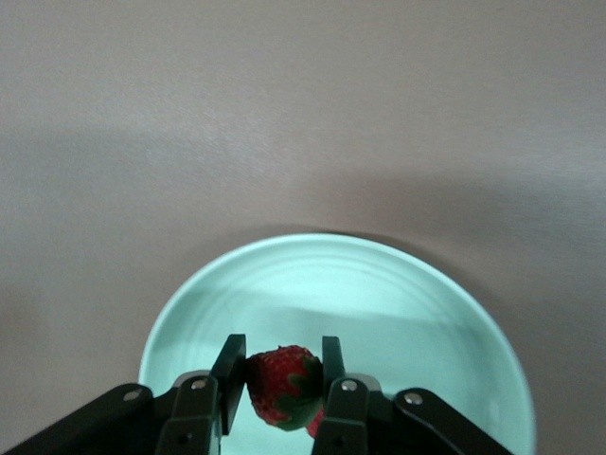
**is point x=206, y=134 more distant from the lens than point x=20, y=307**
no

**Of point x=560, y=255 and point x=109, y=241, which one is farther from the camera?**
Point x=109, y=241 is deeper.

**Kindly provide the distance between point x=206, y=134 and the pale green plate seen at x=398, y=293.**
13.2 centimeters or so.

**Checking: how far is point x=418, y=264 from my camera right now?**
About 16.7 centimeters from the camera.

